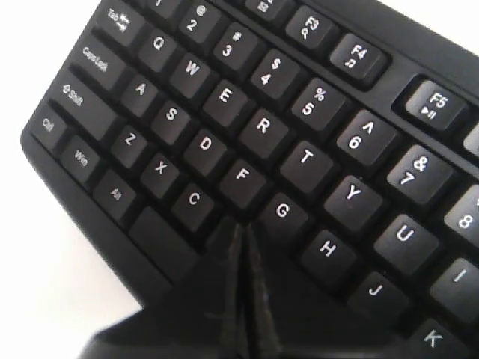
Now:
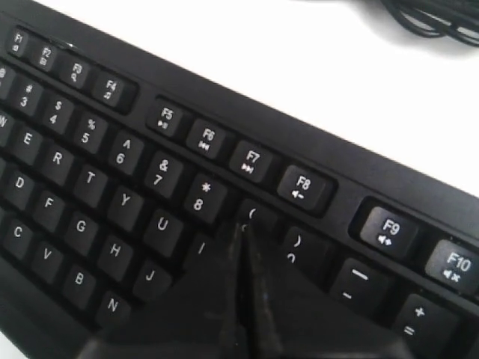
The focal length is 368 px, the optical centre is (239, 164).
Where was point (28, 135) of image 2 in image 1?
[226, 91]
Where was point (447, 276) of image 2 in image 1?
out of view
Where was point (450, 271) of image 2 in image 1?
out of view
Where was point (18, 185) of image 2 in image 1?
[203, 146]
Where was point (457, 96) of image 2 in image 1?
out of view
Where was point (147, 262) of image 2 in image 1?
[373, 274]
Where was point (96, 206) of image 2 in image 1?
[310, 193]
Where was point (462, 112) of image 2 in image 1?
out of view
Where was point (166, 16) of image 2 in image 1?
out of view
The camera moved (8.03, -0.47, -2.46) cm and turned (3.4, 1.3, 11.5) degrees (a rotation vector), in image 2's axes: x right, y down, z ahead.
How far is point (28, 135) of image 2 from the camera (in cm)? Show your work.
Same point in image 1: (226, 91)
Lens distortion: small
With the camera's turn undone = (226, 91) rotated by (-3.4, -1.3, -11.5) degrees = (206, 118)
Parallax in x = 206 - 28 = 178 px
Pixels from centre = 206 - 239 = -33 px
Depth = (focal length * move right - pixels from centre * move ahead) / parallax = (368 * 8.03 - (-33) * (-2.46)) / 178 = (2955.04 - 81.18) / 178 = 2873.86 / 178 = 16.1 cm
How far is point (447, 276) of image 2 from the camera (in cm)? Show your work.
Same point in image 1: out of view, so can't triangulate
Depth by eye ≈ 10.3 cm
